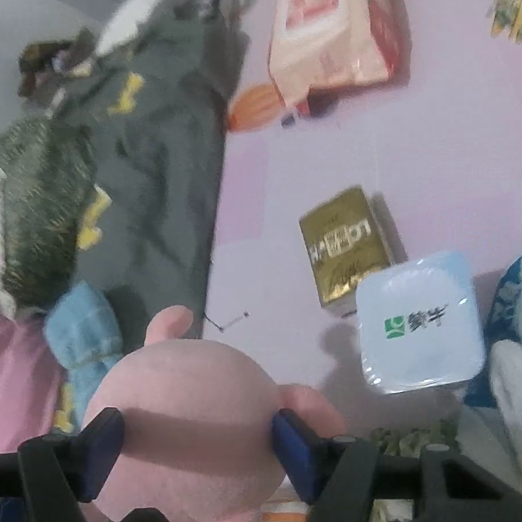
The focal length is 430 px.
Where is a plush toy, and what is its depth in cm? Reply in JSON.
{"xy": [186, 428], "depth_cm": 13.0}
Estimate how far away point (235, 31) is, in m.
0.427
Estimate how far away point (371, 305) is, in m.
0.207
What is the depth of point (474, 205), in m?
0.227
